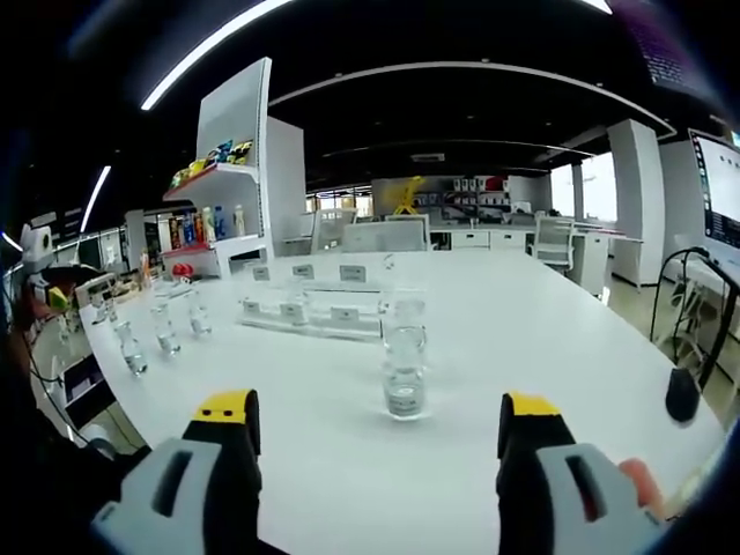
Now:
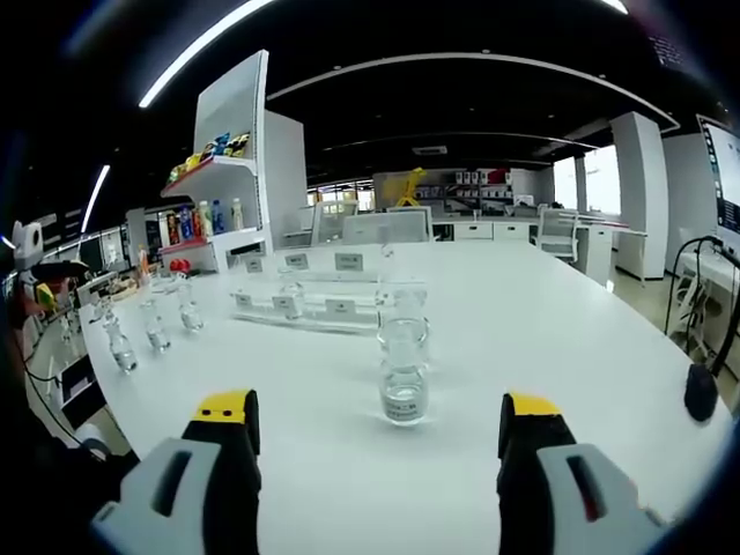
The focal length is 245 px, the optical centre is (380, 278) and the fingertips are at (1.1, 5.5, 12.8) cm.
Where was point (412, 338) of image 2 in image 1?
[412, 344]
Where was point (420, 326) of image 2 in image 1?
[419, 333]
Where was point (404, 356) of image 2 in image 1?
[405, 359]
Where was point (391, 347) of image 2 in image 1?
[394, 351]
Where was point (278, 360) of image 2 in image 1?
[287, 363]
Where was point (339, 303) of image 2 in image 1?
[344, 311]
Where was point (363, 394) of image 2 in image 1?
[366, 394]
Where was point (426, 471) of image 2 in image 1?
[425, 459]
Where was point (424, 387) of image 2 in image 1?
[423, 387]
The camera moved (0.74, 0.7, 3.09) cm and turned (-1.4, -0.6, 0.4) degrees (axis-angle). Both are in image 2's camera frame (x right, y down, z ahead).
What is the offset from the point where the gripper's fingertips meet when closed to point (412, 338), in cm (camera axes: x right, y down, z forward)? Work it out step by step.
Same point in image 1: (412, 344)
Lens distortion: small
Corrected for the turn = (412, 344) rotated by (1.4, 0.6, -0.4) degrees = (415, 337)
Disparity in x = 415 − 412 = 3 px, too small to triangulate
Depth by eye ≈ 17.9 cm
Right of the camera = (x − centre x) × depth ÷ focal length = (412 − 380) × 17.9 ÷ 245 = 2.3 cm
Down from the camera = (y − centre y) × depth ÷ focal length = (338 − 278) × 17.9 ÷ 245 = 4.4 cm
Offset = (right, down, depth) − fingertips = (2.3, 4.4, 17.9) − (1.1, 5.5, 12.8) = (1.2, -1.1, 5.1) cm
Between the fingers? no
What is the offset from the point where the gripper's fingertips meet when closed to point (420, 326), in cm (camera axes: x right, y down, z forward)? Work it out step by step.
Same point in image 1: (419, 333)
Lens distortion: small
Corrected for the turn = (419, 333) rotated by (1.4, 0.6, -0.4) degrees = (422, 327)
Disparity in x = 422 − 420 = 2 px, too small to triangulate
Depth by eye ≈ 18.4 cm
Right of the camera = (x − centre x) × depth ÷ focal length = (420 − 380) × 18.4 ÷ 245 = 3.0 cm
Down from the camera = (y − centre y) × depth ÷ focal length = (326 − 278) × 18.4 ÷ 245 = 3.6 cm
Offset = (right, down, depth) − fingertips = (3.0, 3.6, 18.4) − (1.1, 5.5, 12.8) = (1.9, -1.9, 5.6) cm
Between the fingers? no
